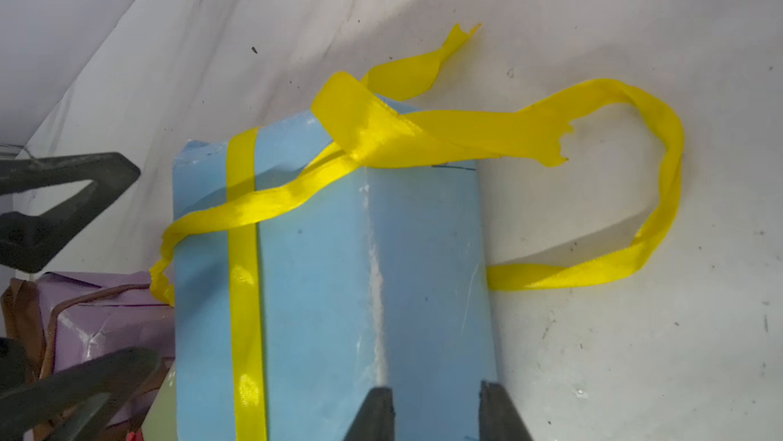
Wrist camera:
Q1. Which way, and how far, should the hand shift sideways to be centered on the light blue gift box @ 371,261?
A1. 2.0 cm left

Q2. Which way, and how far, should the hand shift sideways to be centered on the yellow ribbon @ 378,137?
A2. 1.7 cm left

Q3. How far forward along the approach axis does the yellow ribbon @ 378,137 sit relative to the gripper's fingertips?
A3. 5.0 cm

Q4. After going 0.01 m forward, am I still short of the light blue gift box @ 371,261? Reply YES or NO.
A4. YES

